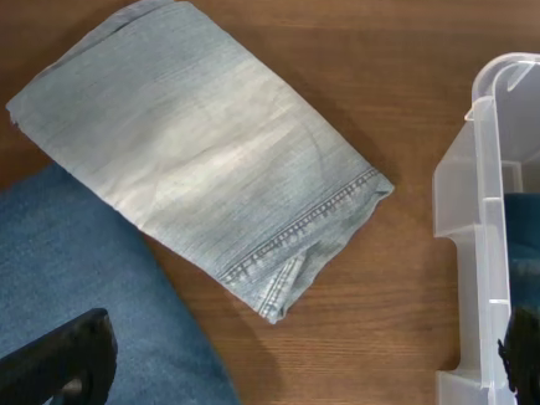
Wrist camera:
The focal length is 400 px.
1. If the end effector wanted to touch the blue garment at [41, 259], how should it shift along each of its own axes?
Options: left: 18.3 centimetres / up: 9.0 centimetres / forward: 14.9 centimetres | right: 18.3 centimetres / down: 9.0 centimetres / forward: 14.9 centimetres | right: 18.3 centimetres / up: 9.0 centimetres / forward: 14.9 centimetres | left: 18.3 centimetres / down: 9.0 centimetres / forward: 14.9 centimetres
left: 18.3 centimetres / down: 9.0 centimetres / forward: 14.9 centimetres
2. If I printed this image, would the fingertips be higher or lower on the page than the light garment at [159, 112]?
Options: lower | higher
lower
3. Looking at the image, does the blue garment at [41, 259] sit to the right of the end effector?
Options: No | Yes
No
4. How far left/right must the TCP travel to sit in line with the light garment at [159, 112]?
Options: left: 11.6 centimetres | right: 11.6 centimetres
left: 11.6 centimetres
